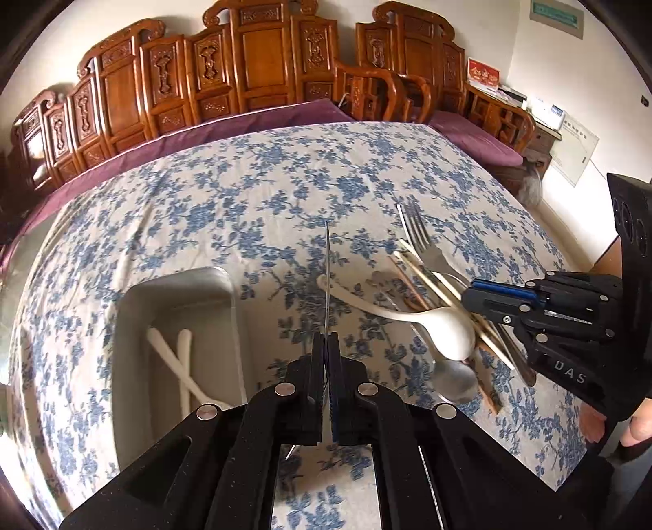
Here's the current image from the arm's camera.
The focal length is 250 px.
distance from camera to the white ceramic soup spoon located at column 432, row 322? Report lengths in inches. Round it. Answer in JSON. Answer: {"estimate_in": 8}
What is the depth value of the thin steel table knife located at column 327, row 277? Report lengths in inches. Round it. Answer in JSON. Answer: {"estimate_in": 10}
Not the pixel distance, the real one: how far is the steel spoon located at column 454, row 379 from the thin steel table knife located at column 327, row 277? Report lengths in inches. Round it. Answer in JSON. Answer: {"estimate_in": 6}
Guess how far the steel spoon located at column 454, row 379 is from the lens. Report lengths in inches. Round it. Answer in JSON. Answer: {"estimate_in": 8}
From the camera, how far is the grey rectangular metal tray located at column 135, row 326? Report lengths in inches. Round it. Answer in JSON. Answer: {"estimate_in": 7}
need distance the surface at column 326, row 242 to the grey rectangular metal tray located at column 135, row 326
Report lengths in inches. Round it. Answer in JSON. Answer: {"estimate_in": 9}
